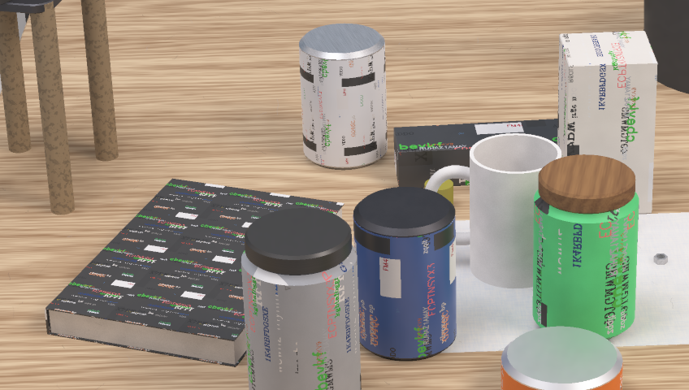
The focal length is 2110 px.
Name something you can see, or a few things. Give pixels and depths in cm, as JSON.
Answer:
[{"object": "box", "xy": [609, 101], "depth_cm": 169.3}]

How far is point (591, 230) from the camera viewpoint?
4.957ft

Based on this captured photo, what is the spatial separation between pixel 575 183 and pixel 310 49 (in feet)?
1.158

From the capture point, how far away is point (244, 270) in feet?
4.725

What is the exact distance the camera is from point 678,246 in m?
1.689

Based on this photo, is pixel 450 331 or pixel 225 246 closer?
pixel 450 331

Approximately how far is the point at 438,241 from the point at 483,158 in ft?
0.532

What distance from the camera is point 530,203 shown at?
1.604m

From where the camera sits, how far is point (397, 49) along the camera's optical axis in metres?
2.062

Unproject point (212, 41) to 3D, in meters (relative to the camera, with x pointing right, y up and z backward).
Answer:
(-0.131, 0.152, -2.095)

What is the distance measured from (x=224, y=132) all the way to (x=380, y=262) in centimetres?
43.3

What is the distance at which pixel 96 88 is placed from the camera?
1.829 meters

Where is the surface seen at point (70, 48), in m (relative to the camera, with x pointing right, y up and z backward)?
(-0.272, 0.145, -2.092)

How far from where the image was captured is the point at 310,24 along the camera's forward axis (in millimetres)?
2127

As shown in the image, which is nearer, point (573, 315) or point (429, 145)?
point (573, 315)

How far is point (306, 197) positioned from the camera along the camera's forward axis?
5.693 feet

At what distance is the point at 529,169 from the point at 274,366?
317 mm

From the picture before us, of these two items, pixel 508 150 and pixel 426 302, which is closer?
pixel 426 302
